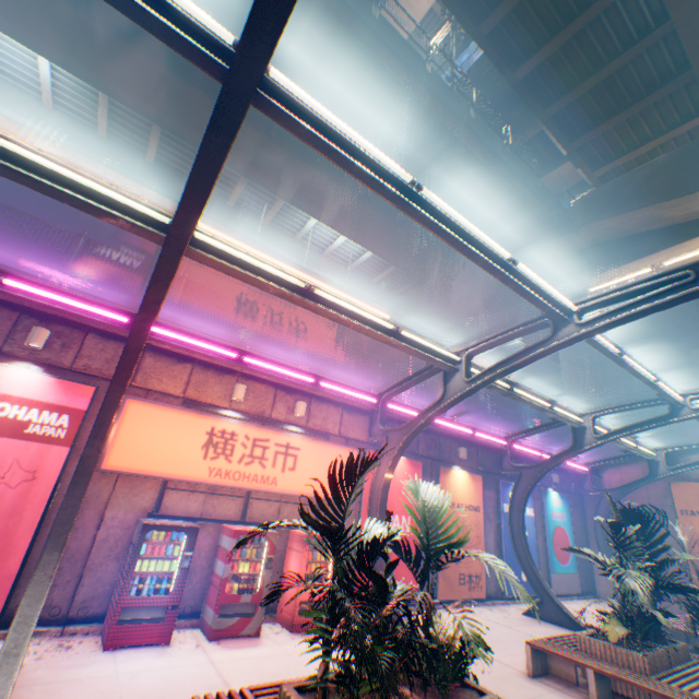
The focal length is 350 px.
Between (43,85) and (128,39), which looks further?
(43,85)

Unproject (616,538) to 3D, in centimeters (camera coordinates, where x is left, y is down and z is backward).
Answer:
(-591, 419, -773)

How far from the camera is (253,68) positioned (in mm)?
3264

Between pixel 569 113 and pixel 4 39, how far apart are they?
1898 centimetres

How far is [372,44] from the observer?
11.0 metres

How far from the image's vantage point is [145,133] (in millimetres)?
13984

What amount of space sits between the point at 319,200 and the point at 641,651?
15559mm

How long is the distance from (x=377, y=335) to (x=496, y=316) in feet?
39.8

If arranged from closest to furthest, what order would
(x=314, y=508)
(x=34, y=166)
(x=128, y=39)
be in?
(x=314, y=508)
(x=34, y=166)
(x=128, y=39)

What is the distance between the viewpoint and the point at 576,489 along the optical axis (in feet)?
63.5

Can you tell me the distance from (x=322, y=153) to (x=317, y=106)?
0.49m

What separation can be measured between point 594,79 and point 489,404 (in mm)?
13226

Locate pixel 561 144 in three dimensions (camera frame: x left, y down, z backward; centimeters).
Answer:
(-757, -730, -1246)

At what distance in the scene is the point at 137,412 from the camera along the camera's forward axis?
802 centimetres

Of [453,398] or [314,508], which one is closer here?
[314,508]

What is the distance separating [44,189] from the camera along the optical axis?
4.93 meters

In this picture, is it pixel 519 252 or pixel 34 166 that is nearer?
pixel 34 166

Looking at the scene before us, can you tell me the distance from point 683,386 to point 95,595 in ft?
80.6

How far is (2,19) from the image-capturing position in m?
9.62

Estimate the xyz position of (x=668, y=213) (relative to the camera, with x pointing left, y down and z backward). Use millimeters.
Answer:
(-11019, -4690, -12055)

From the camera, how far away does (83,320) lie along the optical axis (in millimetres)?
7957

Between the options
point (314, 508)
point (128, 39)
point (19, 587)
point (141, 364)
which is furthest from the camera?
point (128, 39)

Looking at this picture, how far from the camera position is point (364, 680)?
357cm
